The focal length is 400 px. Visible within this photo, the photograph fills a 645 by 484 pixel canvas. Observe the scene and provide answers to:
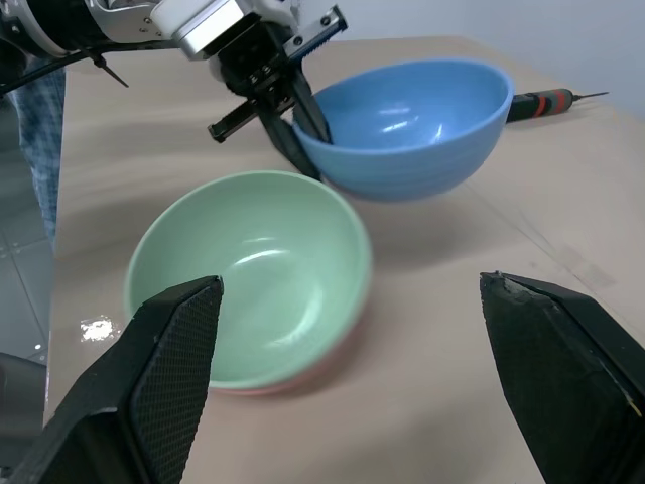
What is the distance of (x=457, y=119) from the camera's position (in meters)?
0.30

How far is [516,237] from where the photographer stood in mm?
363

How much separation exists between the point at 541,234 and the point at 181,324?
378 mm

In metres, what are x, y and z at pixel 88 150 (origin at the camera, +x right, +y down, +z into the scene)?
(-0.248, -0.098, 0.425)

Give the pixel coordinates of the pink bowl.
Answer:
(302, 379)

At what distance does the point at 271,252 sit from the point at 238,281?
3.1 cm

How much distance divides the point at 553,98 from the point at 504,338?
573mm

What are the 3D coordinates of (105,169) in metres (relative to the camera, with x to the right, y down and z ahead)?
(-0.217, -0.073, 0.402)

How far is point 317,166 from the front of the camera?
0.28 meters

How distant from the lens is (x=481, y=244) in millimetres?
351

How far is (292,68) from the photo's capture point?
0.878ft

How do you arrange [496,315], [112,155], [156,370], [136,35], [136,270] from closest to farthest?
[156,370]
[496,315]
[136,270]
[136,35]
[112,155]

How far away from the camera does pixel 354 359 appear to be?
256mm

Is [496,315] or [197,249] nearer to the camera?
[496,315]

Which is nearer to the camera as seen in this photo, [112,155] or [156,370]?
[156,370]

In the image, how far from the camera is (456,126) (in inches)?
12.01

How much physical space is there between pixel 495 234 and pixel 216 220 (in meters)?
0.25

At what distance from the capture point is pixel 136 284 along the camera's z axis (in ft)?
0.73
